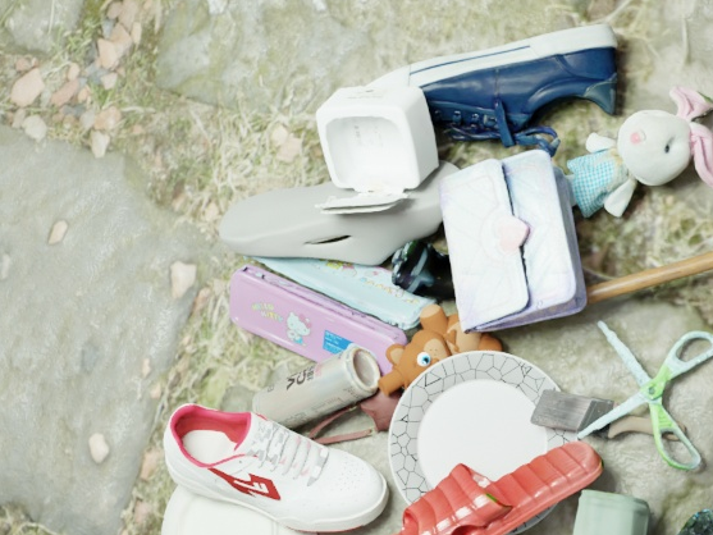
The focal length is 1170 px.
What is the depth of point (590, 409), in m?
1.153
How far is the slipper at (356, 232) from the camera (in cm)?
125.6
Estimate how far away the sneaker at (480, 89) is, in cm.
123.1
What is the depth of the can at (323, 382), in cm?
122.2
